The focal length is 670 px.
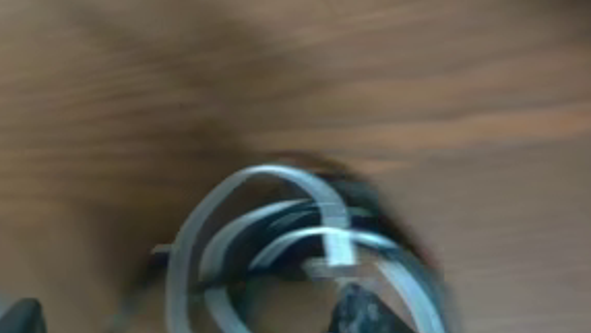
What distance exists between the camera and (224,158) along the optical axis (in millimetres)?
396

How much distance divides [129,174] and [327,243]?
132mm

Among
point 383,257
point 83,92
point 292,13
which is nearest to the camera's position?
point 383,257

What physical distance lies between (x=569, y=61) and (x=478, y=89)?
4.3 cm

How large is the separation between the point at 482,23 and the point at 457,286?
134mm

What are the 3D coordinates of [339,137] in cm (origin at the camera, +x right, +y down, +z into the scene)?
(2.3, -1.6, 37.8)

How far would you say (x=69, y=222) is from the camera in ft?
1.379

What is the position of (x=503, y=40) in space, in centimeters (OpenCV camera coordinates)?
(10.4, -6.5, 36.1)

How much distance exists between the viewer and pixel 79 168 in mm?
425

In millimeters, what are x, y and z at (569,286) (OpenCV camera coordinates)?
(122, 54, 336)

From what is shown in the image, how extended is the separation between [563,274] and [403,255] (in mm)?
70

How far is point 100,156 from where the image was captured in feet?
1.382

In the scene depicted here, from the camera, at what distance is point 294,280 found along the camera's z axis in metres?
0.373

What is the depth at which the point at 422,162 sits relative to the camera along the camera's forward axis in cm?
36.4

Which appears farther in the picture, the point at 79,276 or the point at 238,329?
the point at 79,276

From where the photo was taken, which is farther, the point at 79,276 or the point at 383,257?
the point at 79,276

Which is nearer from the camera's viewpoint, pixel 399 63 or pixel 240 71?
pixel 399 63

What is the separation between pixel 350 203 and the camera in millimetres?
370

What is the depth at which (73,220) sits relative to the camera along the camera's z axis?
1.376 feet

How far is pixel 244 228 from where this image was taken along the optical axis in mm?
385

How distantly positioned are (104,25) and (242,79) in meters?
0.112

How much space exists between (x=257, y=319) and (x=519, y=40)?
0.200 m

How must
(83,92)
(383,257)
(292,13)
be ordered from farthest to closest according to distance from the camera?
(83,92)
(292,13)
(383,257)
